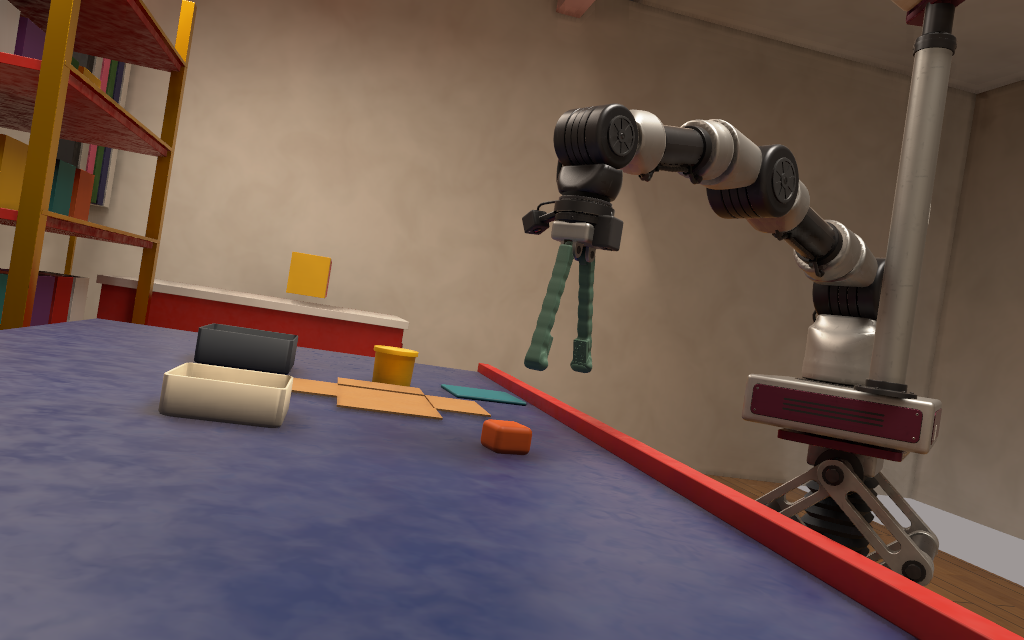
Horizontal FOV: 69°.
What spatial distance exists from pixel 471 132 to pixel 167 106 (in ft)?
7.407

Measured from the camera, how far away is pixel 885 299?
1.164m

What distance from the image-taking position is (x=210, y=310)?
368.0 cm

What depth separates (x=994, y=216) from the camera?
583.4cm

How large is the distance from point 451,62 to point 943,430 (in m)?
4.784

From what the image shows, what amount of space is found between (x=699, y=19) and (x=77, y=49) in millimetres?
4183

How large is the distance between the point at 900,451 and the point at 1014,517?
517.0 centimetres

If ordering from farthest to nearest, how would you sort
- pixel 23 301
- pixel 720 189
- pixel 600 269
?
pixel 600 269
pixel 23 301
pixel 720 189

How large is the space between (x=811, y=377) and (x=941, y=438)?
18.302 ft

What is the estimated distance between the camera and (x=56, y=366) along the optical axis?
1020 mm

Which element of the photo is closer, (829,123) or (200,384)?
(200,384)

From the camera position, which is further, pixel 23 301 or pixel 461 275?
pixel 461 275

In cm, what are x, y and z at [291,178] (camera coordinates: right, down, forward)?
(-147.8, -94.9, 500.9)

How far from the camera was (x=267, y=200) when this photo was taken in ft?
16.342

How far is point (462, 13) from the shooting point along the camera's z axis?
17.122 feet

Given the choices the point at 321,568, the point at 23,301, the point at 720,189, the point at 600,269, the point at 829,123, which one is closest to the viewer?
the point at 321,568

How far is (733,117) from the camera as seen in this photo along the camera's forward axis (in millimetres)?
5711

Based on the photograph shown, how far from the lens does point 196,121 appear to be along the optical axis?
4.863m

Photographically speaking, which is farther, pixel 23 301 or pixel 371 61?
pixel 371 61

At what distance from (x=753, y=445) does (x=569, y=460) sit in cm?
532.3

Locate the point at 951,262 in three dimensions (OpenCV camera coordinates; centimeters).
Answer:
(363.4, -47.5, 617.8)

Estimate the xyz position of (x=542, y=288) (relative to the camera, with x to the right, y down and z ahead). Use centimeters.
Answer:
(22.2, -22.9, 542.9)

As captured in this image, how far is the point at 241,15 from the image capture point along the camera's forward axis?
489.8 cm
